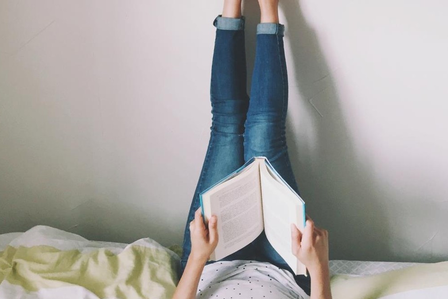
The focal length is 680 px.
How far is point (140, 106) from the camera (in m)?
2.88
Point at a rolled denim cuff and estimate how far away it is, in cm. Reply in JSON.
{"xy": [229, 23], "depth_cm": 258.8}
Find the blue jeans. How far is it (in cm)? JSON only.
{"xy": [246, 122], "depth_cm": 269.9}
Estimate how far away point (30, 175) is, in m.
3.08
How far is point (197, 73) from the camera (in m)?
2.80
